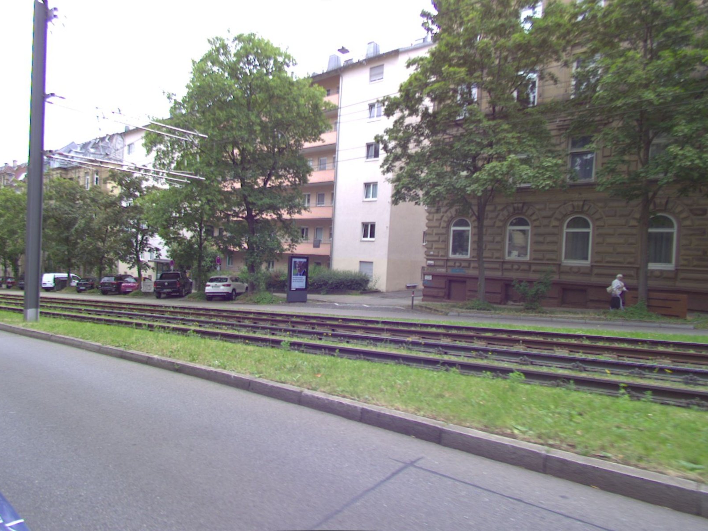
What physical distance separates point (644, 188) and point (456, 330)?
947 cm

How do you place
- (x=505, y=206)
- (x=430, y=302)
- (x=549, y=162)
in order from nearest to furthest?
(x=549, y=162)
(x=505, y=206)
(x=430, y=302)

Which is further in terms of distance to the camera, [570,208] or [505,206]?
[505,206]

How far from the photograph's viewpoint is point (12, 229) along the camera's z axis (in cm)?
4321

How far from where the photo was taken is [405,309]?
73.0 feet

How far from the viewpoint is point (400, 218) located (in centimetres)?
3137

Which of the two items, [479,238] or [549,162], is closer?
[549,162]

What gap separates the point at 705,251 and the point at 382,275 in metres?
17.1

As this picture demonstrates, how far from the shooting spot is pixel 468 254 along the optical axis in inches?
985

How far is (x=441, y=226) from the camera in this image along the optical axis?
24.6 meters

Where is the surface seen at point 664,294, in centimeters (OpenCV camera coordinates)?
(1085, 101, 1612)

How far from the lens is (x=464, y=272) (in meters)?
23.9

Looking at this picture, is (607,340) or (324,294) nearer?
(607,340)

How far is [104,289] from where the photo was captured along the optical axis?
35.6 meters

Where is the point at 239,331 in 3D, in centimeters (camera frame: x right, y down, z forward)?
(-293, 162, 1108)

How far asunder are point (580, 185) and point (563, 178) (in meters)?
4.89

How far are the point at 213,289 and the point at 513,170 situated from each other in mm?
19241

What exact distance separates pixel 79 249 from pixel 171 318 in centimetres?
3200

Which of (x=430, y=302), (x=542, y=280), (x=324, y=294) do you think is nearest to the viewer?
(x=542, y=280)

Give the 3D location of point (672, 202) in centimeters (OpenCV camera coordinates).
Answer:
(1285, -247, 1861)

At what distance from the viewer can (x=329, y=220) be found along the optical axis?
113 ft

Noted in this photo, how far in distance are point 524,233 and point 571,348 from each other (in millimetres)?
20160

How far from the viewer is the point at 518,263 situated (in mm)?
22319
